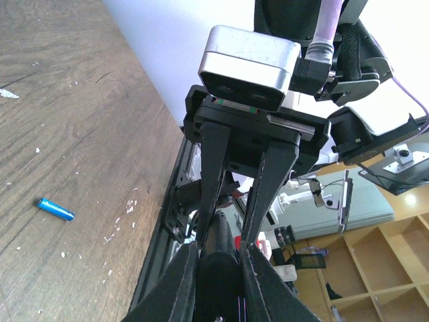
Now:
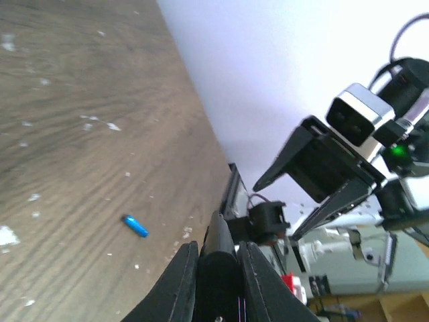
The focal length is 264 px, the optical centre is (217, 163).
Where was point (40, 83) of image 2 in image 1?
out of view
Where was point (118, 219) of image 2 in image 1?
[29, 205]
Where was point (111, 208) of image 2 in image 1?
[15, 194]
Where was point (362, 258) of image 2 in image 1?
[322, 204]
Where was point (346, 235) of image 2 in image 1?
[307, 184]
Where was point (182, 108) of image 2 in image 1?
[113, 67]
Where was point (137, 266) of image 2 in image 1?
[62, 254]
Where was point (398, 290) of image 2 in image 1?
[358, 226]
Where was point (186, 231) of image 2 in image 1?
[129, 205]
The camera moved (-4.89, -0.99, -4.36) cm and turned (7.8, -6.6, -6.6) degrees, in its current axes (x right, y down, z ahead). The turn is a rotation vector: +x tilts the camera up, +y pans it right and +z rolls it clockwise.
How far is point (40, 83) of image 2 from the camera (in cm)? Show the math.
Same point in image 1: out of view, so can't triangulate
Estimated depth ≈ 29.0 cm
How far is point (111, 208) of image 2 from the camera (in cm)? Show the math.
Same point in image 1: (15, 194)
Lens distortion: small
With the camera's turn undone = (15, 194) rotated by (-7.8, 6.6, 6.6) degrees = (52, 207)
Parallax in x = 52 - 111 = -59 px
Pixels from centre = 52 - 217 = -165 px
Depth = (focal length * move right - pixels from centre * move ahead) / parallax = (264 * (-4.89) - (-165) * (-4.36)) / (-59) = (-1290.96 - 719.4) / (-59) = -2010.36 / (-59) = 34.1 cm
